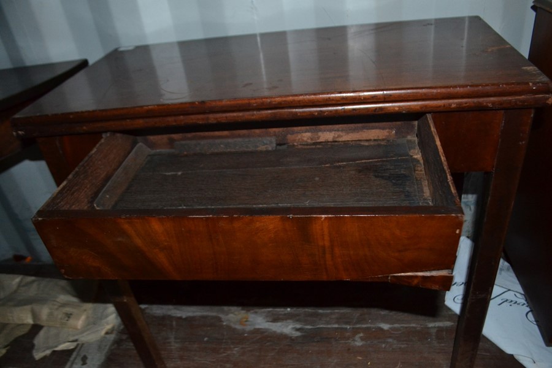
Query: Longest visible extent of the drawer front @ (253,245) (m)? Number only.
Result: 0.570
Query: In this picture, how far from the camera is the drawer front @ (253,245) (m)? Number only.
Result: 0.878
